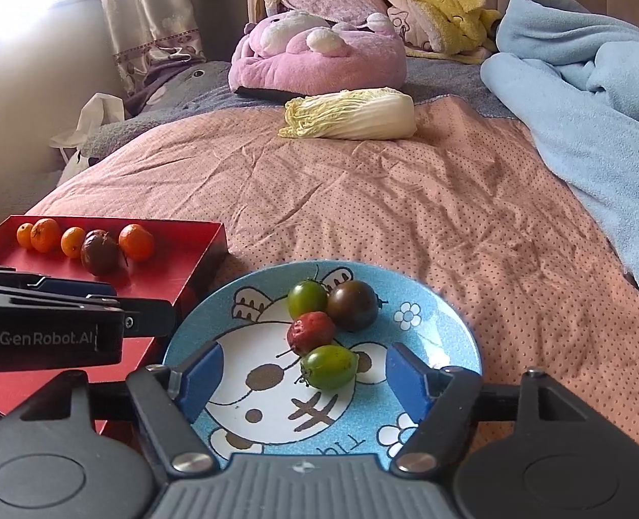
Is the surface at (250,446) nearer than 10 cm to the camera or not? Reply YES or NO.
NO
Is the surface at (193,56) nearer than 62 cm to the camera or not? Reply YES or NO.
NO
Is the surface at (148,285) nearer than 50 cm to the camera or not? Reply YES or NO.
YES
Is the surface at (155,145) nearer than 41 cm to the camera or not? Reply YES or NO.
NO
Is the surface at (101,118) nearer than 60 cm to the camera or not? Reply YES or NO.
NO
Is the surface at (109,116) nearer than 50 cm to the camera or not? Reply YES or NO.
NO
